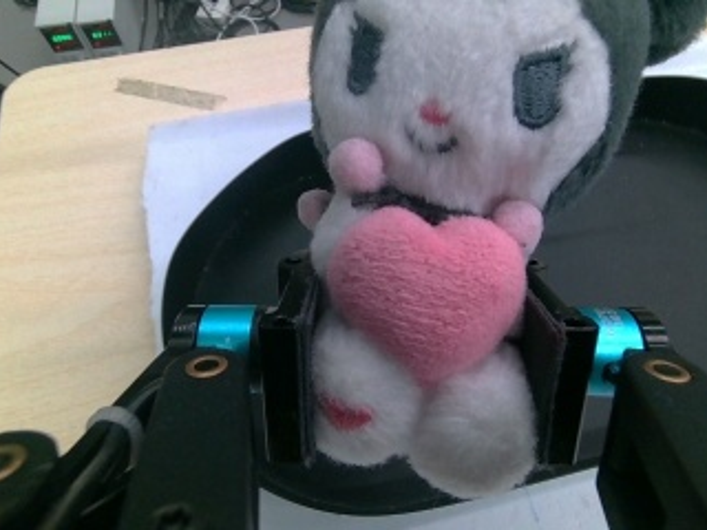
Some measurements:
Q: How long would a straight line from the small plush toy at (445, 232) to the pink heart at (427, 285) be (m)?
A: 0.01 m
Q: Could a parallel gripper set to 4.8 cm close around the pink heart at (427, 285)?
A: yes
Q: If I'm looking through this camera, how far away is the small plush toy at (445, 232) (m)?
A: 0.08 m
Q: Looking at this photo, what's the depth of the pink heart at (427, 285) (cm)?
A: 8 cm
